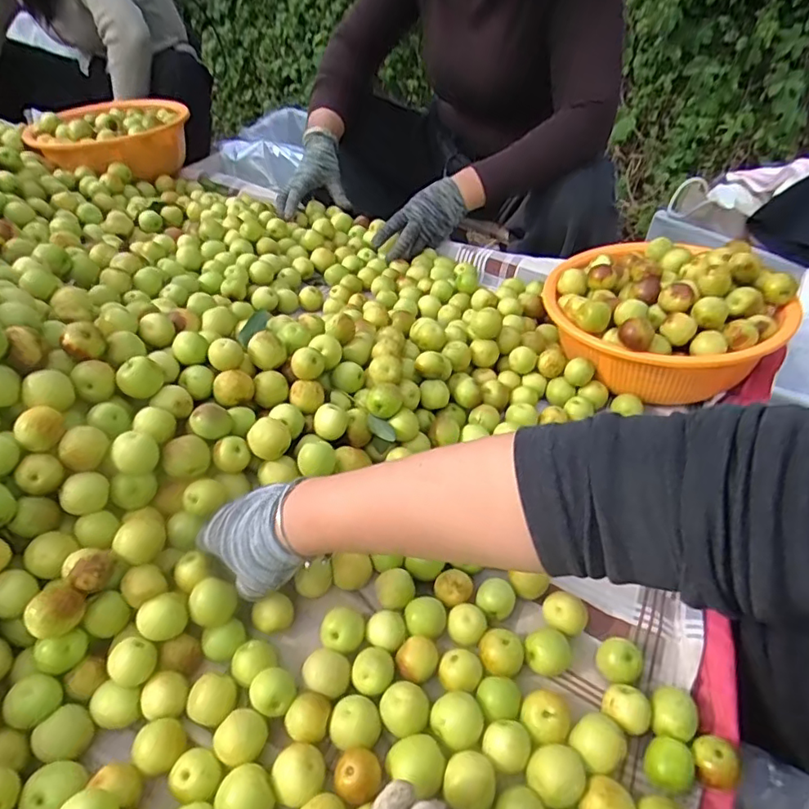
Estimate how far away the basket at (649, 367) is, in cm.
64.0
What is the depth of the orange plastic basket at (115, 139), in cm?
98.8
